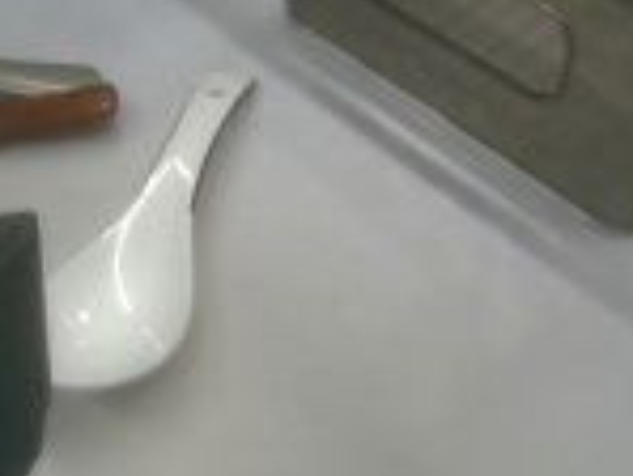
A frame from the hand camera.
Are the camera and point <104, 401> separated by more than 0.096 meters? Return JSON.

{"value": true}

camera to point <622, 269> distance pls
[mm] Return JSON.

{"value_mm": 265}

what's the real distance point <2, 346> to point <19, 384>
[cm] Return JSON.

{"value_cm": 0.6}

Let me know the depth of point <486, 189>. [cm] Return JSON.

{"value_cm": 28.3}

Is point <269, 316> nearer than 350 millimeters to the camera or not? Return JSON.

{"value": true}

